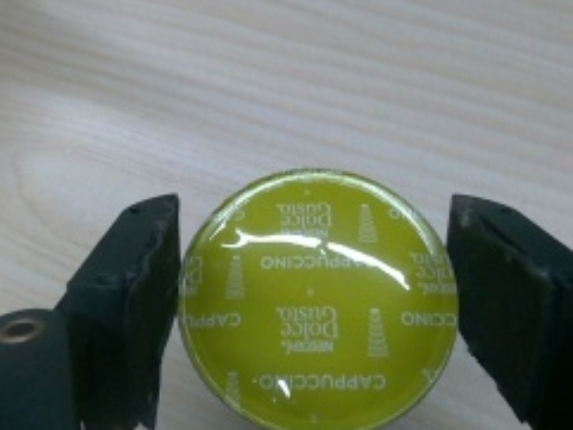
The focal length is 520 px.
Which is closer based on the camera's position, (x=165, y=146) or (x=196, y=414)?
(x=196, y=414)

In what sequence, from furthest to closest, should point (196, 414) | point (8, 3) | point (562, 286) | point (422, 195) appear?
1. point (8, 3)
2. point (422, 195)
3. point (196, 414)
4. point (562, 286)

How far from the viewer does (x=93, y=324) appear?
0.067 meters

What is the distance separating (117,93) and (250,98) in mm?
48

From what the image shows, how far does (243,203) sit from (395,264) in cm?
2.7

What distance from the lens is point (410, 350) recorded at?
0.257 feet

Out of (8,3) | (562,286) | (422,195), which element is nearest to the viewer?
(562,286)

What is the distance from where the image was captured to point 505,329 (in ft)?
0.262

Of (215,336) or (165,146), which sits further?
(165,146)

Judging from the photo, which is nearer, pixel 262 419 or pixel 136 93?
pixel 262 419

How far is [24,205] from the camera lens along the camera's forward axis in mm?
164

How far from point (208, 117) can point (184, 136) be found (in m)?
0.011

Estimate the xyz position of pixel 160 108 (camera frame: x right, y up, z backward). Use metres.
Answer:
(-0.045, 0.038, -0.182)

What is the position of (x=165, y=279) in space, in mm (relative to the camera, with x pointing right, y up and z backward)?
(-20, -10, -83)

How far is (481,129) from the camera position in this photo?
0.185m

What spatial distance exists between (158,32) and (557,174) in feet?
0.508

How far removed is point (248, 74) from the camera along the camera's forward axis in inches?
7.50

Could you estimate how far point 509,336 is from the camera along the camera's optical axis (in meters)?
0.079

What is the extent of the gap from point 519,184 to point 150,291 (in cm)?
14.2

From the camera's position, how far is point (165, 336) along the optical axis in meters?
0.083

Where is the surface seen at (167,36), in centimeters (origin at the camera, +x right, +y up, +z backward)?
(-4.6, 6.9, -19.7)

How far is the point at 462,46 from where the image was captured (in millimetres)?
201

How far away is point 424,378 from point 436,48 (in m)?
0.155
